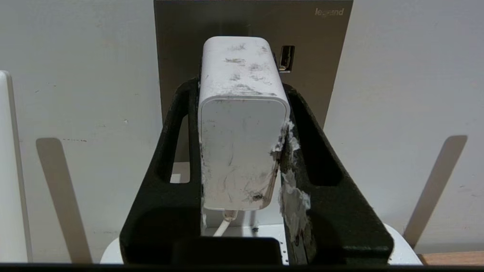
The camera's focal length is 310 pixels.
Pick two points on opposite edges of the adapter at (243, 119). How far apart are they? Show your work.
Actual span: about 6.4 cm
Endpoints: (240, 210), (246, 37)
Span in pixels = sqrt((246 - 240)^2 + (210 - 37)^2) = 173 px
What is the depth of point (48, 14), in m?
0.13
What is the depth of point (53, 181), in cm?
18.5
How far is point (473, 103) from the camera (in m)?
0.17
